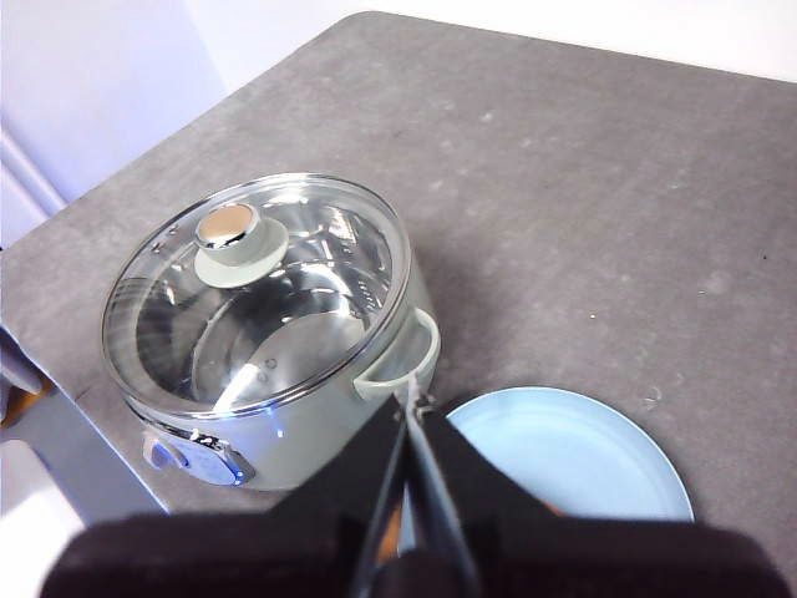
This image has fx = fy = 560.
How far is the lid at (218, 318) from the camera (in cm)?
40.5
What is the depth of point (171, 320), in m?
0.46
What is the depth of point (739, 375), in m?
0.45
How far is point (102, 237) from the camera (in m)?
0.73
